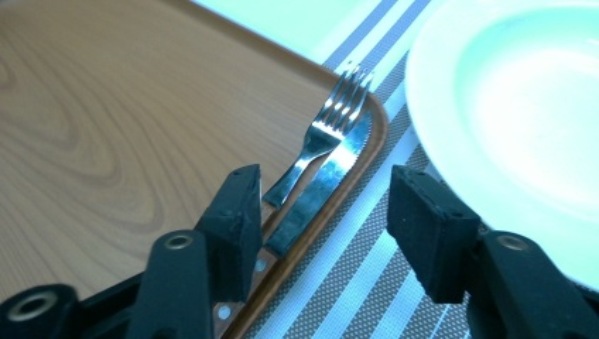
<question>depth from camera for the knife at (318, 194)</question>
<answer>around 0.177 metres</answer>
<question>Compute the depth of point (158, 96) in camera coordinates.</question>
<answer>around 0.224 metres</answer>
<question>Compute the depth of point (136, 26) in camera coordinates.</question>
<answer>around 0.261 metres</answer>
<question>Estimate the camera's range to point (363, 110).</question>
<answer>around 0.201 metres</answer>
